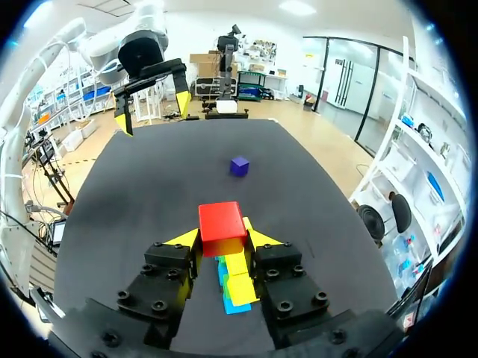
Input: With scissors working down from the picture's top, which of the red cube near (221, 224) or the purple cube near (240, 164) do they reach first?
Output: the purple cube
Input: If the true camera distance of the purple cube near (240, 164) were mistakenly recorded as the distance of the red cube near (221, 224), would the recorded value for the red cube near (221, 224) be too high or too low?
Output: too high
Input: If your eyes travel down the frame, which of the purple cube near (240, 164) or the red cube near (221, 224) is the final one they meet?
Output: the red cube
